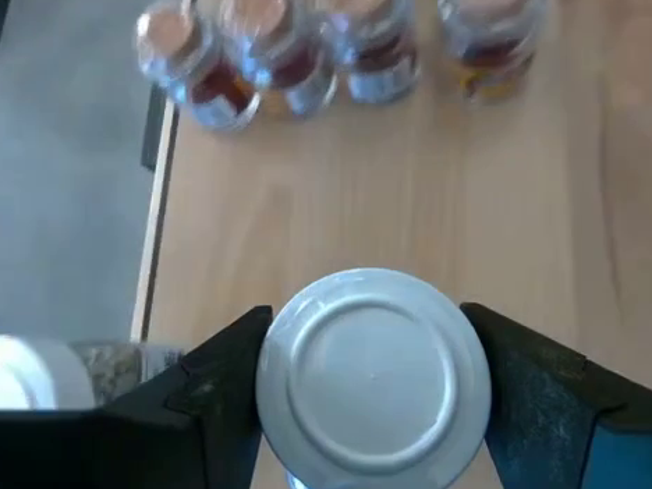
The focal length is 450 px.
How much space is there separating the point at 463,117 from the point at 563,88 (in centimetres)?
7.9

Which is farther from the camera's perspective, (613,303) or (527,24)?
(613,303)

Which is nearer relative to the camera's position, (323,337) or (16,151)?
(323,337)

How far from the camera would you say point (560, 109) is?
0.242m

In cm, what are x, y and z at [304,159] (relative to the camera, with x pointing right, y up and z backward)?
(-1.1, 4.3, -22.8)

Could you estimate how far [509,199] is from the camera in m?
0.196

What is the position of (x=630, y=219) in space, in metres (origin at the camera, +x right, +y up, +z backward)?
(0.150, 0.012, -0.220)

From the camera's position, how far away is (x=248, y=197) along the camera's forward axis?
0.762ft

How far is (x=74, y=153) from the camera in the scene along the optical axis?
1.485m

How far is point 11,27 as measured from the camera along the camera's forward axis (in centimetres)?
173.8

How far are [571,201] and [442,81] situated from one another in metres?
0.091

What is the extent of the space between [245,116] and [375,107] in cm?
6.8

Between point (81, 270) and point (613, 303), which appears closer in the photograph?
point (613, 303)

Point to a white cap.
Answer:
(371, 375)

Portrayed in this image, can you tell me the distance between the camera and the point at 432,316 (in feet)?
0.270

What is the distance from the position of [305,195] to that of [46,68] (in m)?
1.825

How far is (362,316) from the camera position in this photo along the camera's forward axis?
8.3cm

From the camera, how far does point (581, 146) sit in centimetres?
23.5
